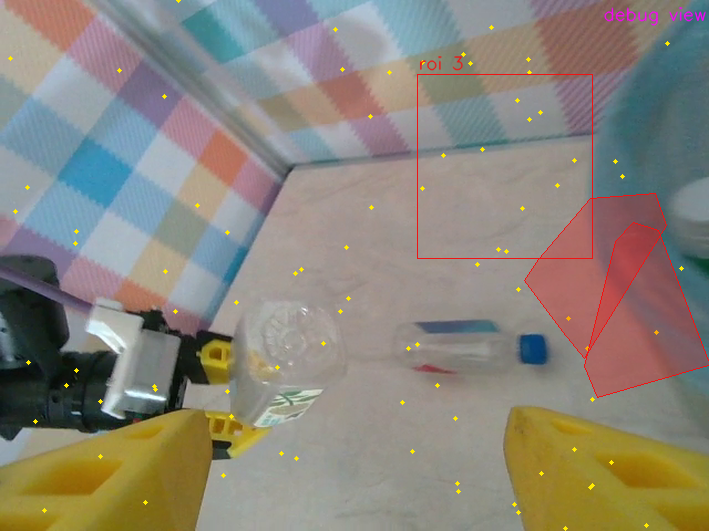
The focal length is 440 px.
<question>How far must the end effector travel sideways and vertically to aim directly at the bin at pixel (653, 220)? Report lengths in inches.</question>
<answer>5.1 in right and 0.3 in up</answer>
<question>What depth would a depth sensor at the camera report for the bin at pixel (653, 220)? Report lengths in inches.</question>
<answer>around 7.3 in</answer>
